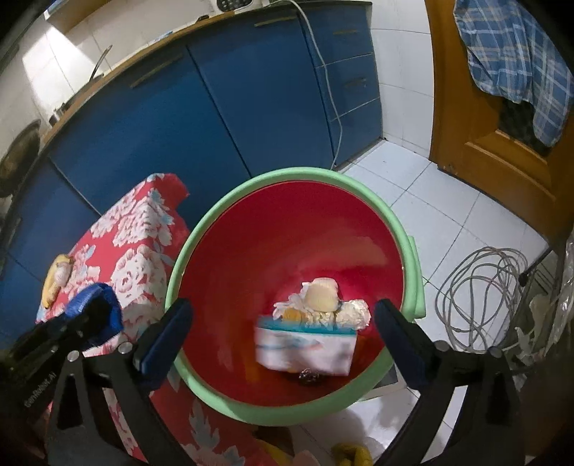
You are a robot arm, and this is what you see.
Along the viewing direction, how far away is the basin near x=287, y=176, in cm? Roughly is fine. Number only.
24

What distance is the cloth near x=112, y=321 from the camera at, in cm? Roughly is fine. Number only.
12

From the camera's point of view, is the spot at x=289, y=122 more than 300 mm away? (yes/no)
Yes.

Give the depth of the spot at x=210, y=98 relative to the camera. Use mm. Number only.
501

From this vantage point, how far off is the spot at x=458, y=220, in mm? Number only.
676

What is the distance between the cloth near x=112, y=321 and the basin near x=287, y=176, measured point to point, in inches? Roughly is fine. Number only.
9

